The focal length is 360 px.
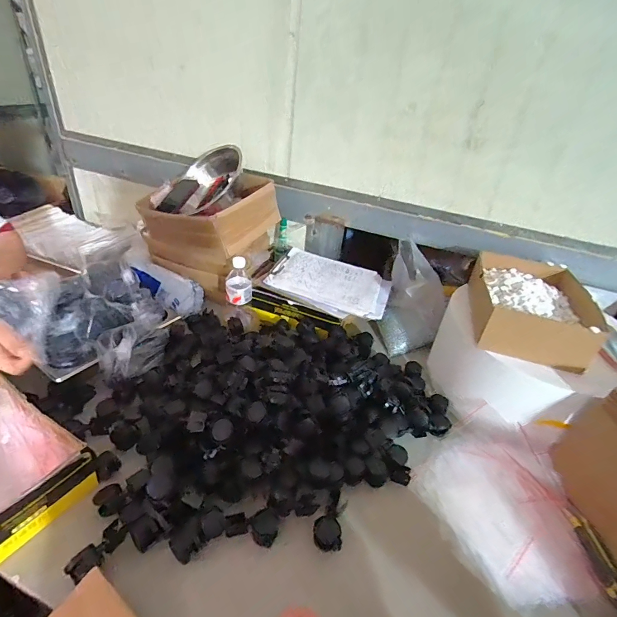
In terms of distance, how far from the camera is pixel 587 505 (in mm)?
655

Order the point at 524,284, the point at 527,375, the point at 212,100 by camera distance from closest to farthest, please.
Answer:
1. the point at 527,375
2. the point at 524,284
3. the point at 212,100

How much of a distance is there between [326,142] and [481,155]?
431 mm

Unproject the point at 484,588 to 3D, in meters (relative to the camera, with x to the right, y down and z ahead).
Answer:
(0.274, 0.435, 0.570)

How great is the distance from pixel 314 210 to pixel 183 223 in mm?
423

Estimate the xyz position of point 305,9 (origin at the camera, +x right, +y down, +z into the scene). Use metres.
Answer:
(-0.008, -0.755, 0.913)

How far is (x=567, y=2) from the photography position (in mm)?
736

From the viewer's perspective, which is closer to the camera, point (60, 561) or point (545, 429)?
point (60, 561)

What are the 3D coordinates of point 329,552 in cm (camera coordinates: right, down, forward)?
(3.4, 39.0, 58.1)

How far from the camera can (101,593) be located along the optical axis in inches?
18.96

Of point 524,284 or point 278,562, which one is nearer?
point 278,562

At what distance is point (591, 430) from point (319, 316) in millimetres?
615

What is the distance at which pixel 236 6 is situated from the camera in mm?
970

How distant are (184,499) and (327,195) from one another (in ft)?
2.91

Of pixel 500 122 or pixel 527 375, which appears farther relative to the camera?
pixel 500 122

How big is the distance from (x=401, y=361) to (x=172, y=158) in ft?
3.47

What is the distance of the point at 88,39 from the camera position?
1.17 meters

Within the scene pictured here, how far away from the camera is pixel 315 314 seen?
100.1 cm

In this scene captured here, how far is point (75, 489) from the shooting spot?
602mm

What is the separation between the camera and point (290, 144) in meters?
1.09

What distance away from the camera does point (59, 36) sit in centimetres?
118.8

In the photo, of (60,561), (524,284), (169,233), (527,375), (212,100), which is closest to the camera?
(60,561)

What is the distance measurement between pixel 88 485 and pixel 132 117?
1213mm
